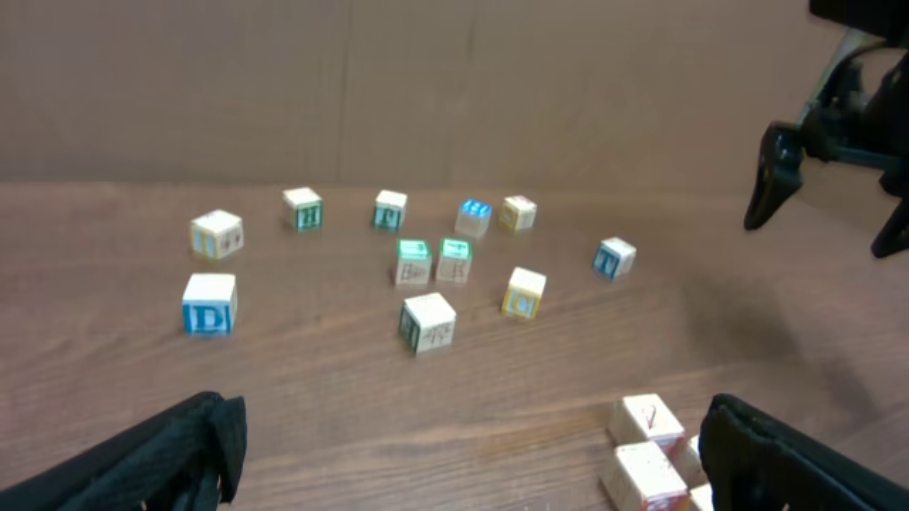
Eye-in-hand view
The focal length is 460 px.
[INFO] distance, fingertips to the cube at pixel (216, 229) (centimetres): 35.7
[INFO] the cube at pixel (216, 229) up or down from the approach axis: down
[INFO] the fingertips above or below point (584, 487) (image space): above
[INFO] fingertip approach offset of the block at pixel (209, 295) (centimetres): 19.9
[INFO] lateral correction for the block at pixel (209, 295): left
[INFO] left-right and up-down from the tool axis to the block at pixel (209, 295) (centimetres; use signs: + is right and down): (-16.8, 9.0)
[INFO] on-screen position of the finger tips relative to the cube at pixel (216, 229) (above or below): below
